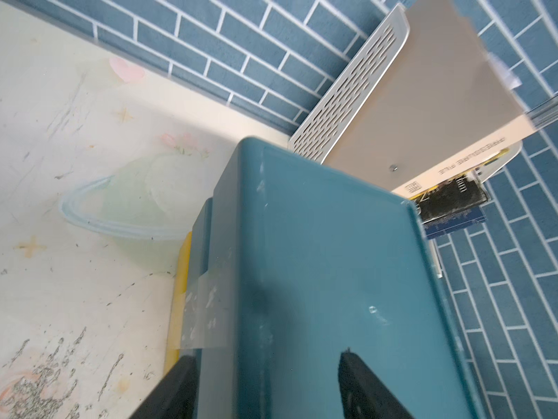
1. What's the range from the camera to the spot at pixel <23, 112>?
29 cm
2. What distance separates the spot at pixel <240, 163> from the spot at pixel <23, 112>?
35 cm
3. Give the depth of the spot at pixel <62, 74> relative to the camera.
34 cm
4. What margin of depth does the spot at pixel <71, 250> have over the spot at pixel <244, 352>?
16 cm
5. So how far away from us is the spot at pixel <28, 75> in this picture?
32 cm
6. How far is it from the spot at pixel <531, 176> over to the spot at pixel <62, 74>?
95 cm
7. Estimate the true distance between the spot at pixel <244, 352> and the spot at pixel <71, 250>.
28 cm
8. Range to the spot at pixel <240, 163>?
15 cm
